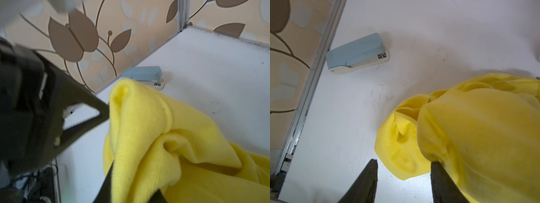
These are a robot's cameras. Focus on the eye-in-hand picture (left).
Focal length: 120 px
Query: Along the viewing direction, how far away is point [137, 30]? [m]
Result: 0.552 metres.
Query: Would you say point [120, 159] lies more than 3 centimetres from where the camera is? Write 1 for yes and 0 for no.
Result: 1
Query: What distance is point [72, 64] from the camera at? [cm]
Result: 44.1 centimetres.
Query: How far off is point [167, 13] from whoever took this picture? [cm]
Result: 58.1 centimetres.
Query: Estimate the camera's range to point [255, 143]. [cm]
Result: 25.3 centimetres.
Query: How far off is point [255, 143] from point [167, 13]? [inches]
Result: 23.3 inches.
